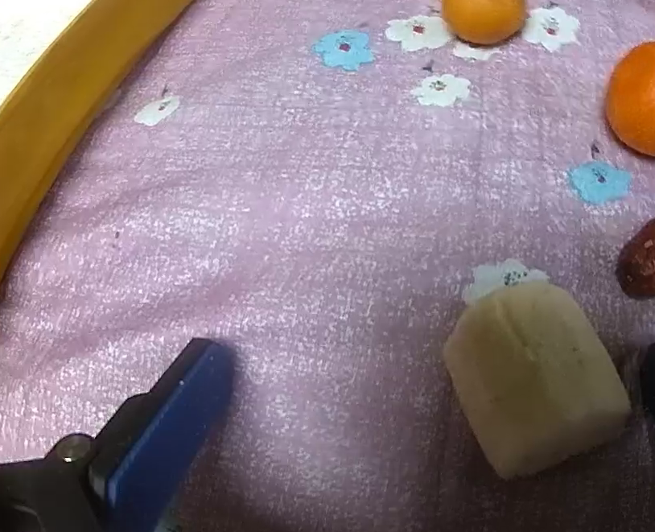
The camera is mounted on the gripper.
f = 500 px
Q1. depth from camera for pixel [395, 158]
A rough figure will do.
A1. 0.14 meters.

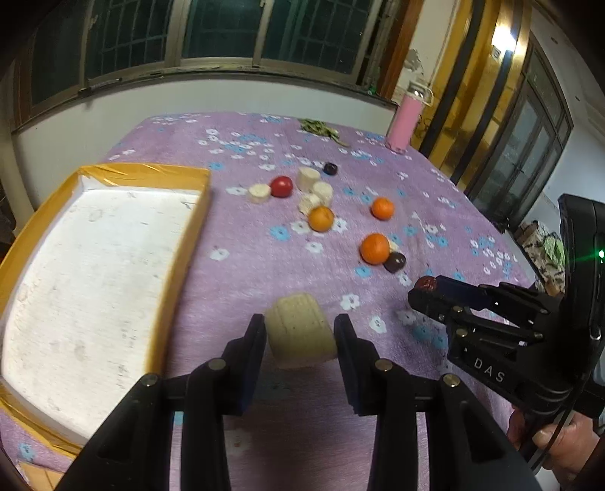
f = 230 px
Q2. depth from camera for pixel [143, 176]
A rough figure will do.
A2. 0.25 meters.

